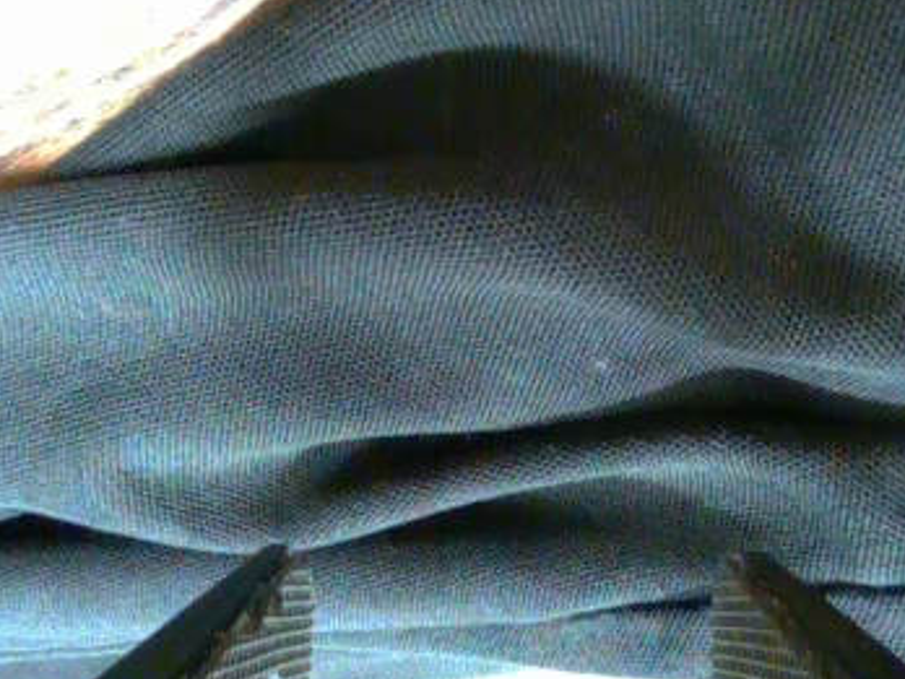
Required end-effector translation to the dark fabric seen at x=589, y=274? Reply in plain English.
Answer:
0.9 centimetres to the right, 3.2 centimetres up and 1.7 centimetres forward from the fingertips.
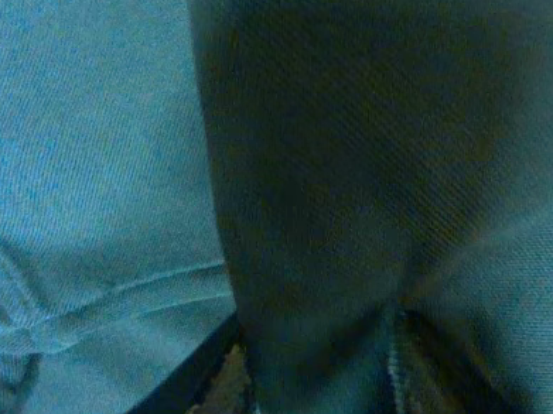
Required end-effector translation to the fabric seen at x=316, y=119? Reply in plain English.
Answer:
0.2 centimetres to the left, 4.1 centimetres up and 1.5 centimetres forward from the fingertips.
